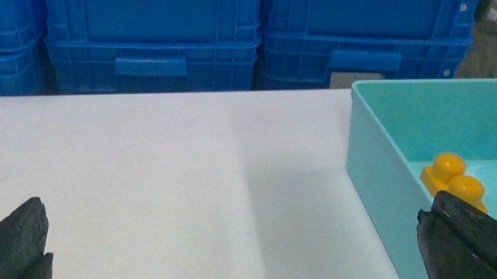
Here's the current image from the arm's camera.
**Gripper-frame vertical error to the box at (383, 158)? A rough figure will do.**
17 cm down.

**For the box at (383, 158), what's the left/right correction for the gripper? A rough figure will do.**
15 cm to the right.

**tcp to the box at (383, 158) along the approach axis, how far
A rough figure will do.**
23 cm.

